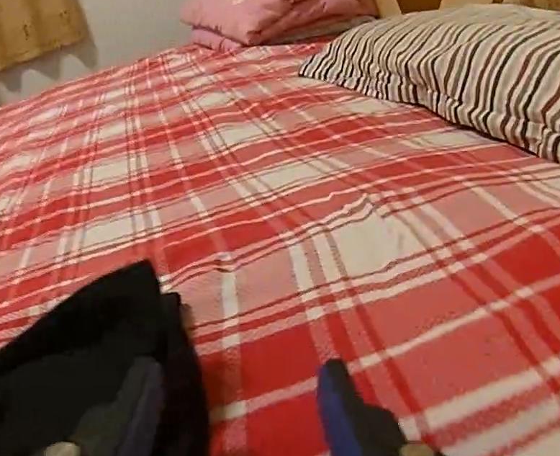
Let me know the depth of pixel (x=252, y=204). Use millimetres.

373mm.

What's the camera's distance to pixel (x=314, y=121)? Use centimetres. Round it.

55cm.

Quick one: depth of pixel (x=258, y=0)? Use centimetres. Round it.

104cm.

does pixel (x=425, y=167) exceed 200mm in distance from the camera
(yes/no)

Yes.

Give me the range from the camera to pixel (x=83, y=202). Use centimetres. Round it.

46cm.

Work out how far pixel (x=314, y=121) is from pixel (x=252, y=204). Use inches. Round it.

9in.

